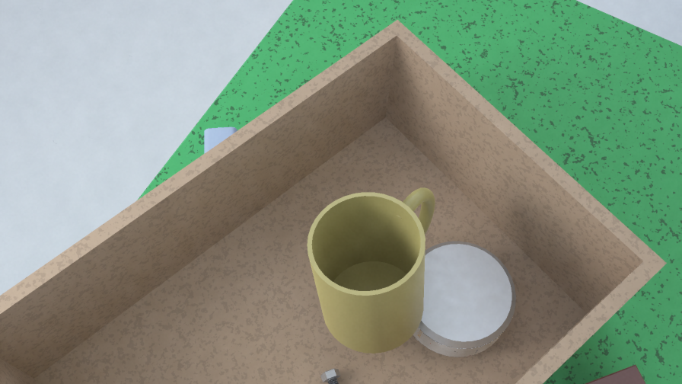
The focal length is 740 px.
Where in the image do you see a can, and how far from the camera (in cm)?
(464, 299), 55.5 cm

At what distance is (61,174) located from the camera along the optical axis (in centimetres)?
139.9

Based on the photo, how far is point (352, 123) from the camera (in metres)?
0.625

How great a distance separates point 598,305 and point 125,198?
1.073m

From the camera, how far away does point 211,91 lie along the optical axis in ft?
4.879

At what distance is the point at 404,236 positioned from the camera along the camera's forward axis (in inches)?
20.27

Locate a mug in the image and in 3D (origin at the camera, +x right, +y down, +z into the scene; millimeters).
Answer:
(370,260), at (22, 53, 568)

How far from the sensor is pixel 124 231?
19.38 inches

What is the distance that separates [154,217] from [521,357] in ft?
0.973

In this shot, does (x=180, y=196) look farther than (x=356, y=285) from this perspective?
No

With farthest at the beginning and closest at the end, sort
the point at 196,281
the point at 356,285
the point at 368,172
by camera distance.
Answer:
1. the point at 368,172
2. the point at 196,281
3. the point at 356,285

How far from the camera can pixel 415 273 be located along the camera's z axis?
461mm

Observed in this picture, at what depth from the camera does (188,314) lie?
58.3 cm

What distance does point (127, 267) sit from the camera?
0.533 m

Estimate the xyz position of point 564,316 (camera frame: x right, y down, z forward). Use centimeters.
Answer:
(17.7, 9.9, 58.7)

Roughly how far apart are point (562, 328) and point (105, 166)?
1.045m

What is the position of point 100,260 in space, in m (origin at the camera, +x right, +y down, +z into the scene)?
(-0.162, 0.046, 0.498)

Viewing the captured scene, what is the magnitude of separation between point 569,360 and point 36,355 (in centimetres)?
40.0
